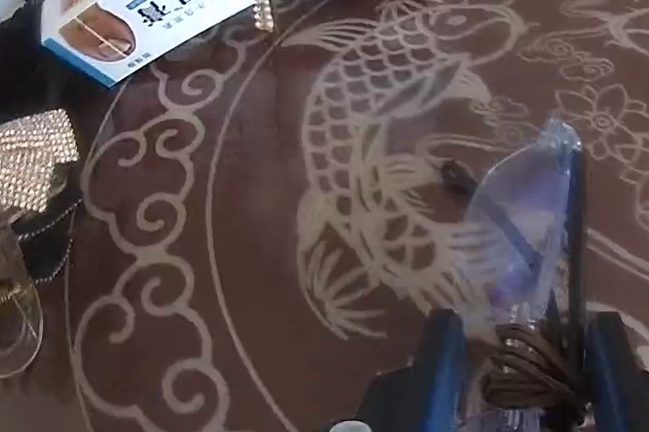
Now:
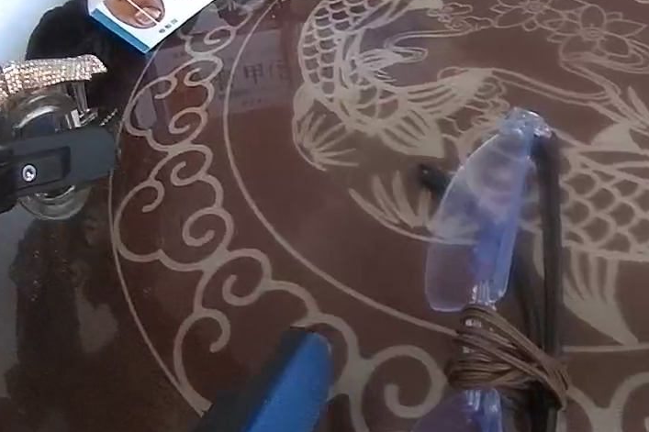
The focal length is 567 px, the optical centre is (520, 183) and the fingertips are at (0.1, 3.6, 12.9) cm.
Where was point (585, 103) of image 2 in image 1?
out of view
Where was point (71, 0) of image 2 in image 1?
[23, 8]
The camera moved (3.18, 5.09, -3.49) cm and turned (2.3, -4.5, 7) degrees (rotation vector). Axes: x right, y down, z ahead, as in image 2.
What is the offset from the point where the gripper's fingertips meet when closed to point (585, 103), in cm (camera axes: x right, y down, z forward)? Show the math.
Match in image 1: out of view, so can't triangulate
Depth by eye ≈ 17.3 cm
Right of the camera = (x - centre x) × depth / focal length = (585 - 520) × 17.3 / 567 = 2.0 cm
Down from the camera = (y - centre y) × depth / focal length = (103 - 183) × 17.3 / 567 = -2.4 cm
Offset = (right, down, depth) - fingertips = (2.0, -2.4, 17.3) - (0.1, 3.6, 12.9) = (1.9, -6.0, 4.4) cm
If I closed now, would that point be between the fingertips? no
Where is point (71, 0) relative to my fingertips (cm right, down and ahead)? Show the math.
Match in image 1: (23, 8)
Lens distortion: too large to triangulate
Depth by eye ≈ 19.7 cm
Right of the camera ≈ -21.6 cm
Down from the camera ≈ -8.8 cm
Offset = (right, down, depth) - fingertips = (-21.6, -8.8, 19.7) - (0.1, 3.6, 12.9) = (-21.7, -12.4, 6.8) cm
If I closed now, would that point be between the fingertips? no
